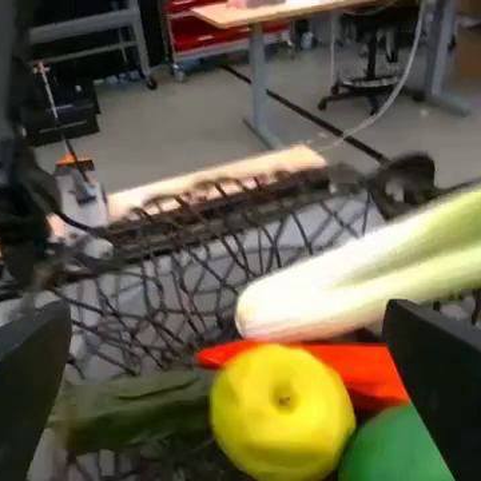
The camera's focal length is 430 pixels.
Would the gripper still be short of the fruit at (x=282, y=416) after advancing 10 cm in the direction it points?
No

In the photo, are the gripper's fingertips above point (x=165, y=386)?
Yes.

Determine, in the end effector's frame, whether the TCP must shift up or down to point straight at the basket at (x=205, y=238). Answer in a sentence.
It's down in the gripper's frame.

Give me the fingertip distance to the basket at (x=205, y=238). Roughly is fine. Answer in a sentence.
That's about 33 cm.

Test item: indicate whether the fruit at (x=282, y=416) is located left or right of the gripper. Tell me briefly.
Right, that's it.

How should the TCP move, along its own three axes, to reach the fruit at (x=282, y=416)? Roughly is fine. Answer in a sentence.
It's 4 cm right, 9 cm down and 6 cm forward.

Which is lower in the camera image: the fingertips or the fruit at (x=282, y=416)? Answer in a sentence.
In the camera image, the fruit at (x=282, y=416) appears lower than the fingertips.

